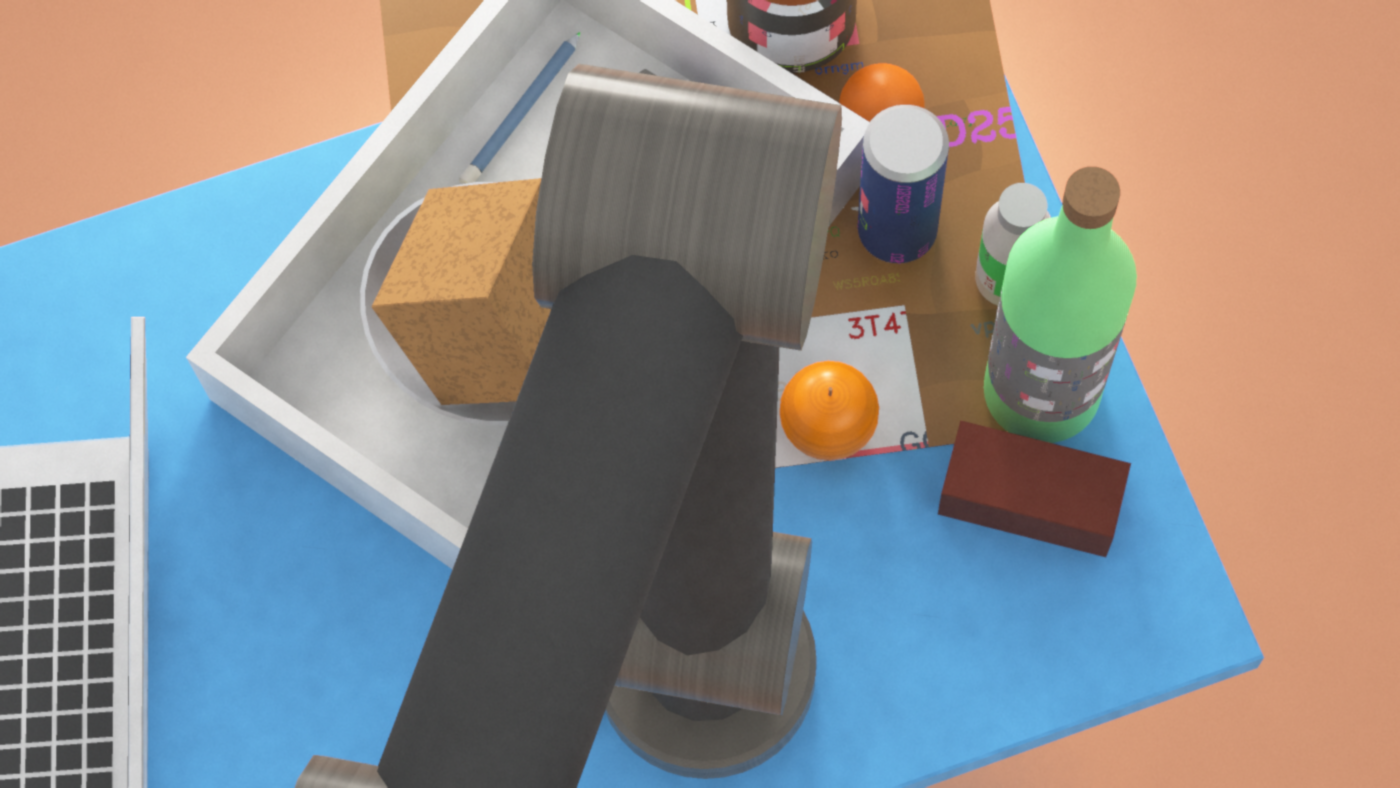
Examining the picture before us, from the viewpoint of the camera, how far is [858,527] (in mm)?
1721

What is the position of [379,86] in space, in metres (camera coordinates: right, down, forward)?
(-0.329, -0.316, 2.776)

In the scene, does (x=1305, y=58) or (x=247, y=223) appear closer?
(x=247, y=223)

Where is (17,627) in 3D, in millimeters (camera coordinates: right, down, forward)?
(-430, 147, 1700)

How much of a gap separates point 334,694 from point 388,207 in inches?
13.10

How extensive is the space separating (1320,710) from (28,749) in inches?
51.51

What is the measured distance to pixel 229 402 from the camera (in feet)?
5.67

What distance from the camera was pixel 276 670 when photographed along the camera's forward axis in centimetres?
169.8

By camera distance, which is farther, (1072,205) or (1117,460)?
(1117,460)

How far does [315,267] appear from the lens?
5.757 feet

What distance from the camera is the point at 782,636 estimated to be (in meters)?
1.50

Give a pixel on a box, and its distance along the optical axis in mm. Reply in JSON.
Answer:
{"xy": [1034, 488], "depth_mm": 1681}

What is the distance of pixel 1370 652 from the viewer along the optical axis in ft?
8.32

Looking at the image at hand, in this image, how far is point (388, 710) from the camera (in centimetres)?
168.7

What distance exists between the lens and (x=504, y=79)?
1.84 m

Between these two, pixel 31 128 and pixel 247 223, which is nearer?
pixel 247 223

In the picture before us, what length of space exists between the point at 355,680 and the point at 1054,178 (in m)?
1.24

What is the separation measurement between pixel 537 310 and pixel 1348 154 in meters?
1.34
